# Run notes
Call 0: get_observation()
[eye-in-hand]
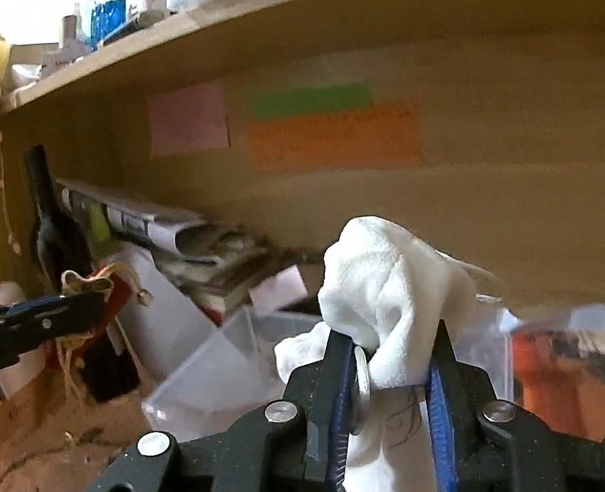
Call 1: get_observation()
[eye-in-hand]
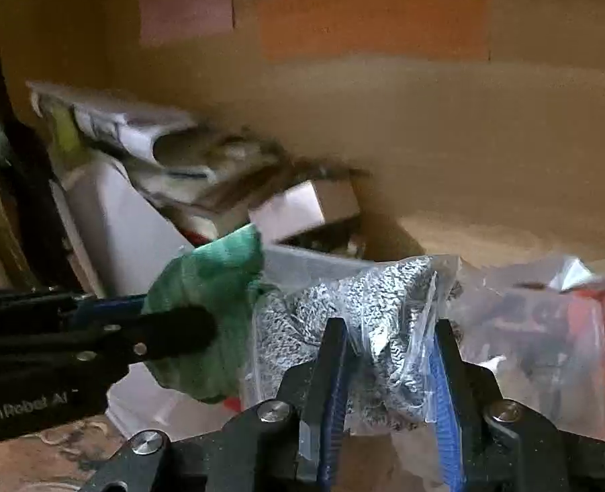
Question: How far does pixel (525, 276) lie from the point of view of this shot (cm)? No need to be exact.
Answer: 32 cm.

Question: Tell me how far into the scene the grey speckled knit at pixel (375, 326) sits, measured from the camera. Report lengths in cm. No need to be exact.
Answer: 12 cm.

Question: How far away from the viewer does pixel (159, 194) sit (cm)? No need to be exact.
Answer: 33 cm.

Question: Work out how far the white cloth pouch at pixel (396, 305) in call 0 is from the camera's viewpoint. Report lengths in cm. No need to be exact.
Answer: 10 cm.

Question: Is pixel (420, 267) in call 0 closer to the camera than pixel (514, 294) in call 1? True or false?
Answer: True.

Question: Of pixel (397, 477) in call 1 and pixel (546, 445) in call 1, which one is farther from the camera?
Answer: Pixel (397, 477) in call 1.

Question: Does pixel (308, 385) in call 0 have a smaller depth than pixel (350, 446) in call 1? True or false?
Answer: True.

